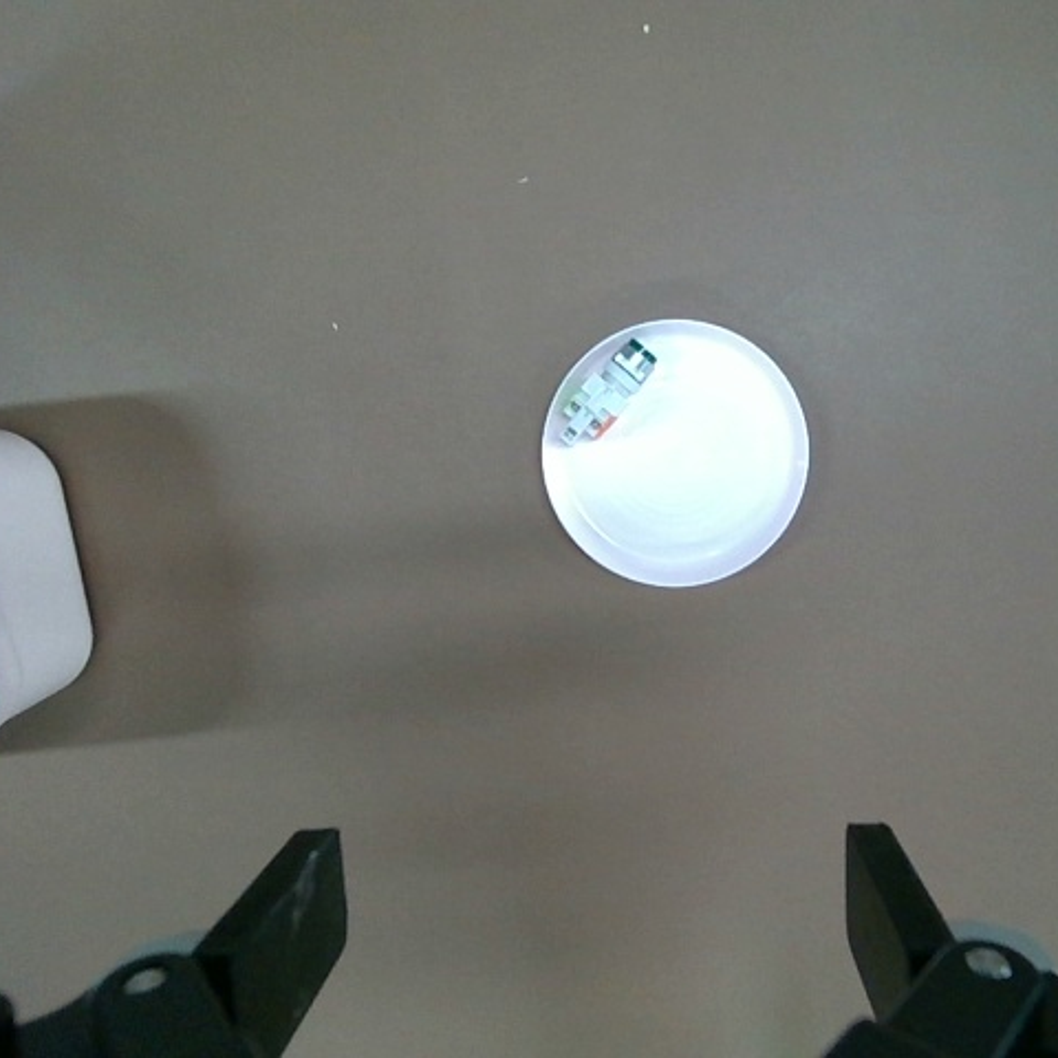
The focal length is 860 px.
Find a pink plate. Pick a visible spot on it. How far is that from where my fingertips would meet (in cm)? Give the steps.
Where the fingertips would meet: at (594, 843), depth ≈ 16.4 cm
Pink plate: at (713, 494), depth ≈ 60.6 cm
Forward = object depth − fingertip depth = 60.6 − 16.4 = 44.2 cm
Right of the fingertips ≈ 5.5 cm
Down from the fingertips ≈ -8.6 cm
Straight-line distance = √(forward² + right² + down²) = √(44.2² + 5.5² + (-8.6)²) = 45.4 cm
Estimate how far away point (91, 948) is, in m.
0.681
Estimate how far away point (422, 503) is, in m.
0.620
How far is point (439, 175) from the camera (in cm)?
58.6
